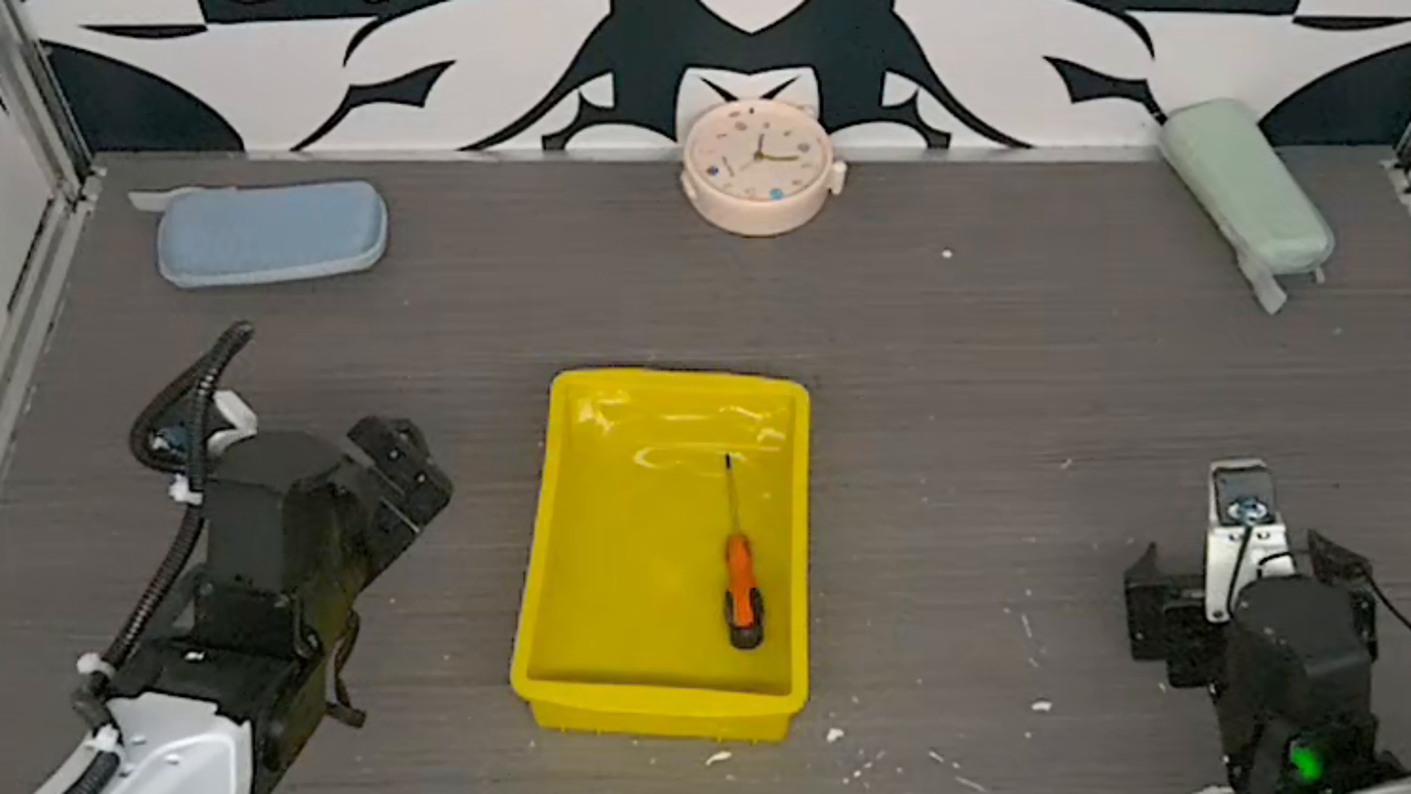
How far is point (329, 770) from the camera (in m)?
0.90
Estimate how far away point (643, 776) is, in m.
0.90
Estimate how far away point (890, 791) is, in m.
0.89
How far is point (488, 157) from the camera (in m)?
1.27
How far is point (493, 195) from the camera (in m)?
1.22
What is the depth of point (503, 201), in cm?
121.1
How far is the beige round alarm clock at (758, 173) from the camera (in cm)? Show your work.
Actual size ≈ 13.2 cm
Edge pixels: (706, 120), (811, 226)
Apparent size = √((811 − 706)² + (226 − 120)²) = 149 px
Focal length ≈ 1430 px
Depth = focal length × actual size ÷ apparent size = 1430 × 13.2 ÷ 149 = 126.7 cm
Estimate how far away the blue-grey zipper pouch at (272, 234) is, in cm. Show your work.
Actual size ≈ 19.0 cm
Edge pixels: (154, 237), (389, 231)
Apparent size = √((389 − 154)² + (237 − 231)²) = 235 px
Depth = focal length × actual size ÷ apparent size = 1430 × 19.0 ÷ 235 = 115.6 cm
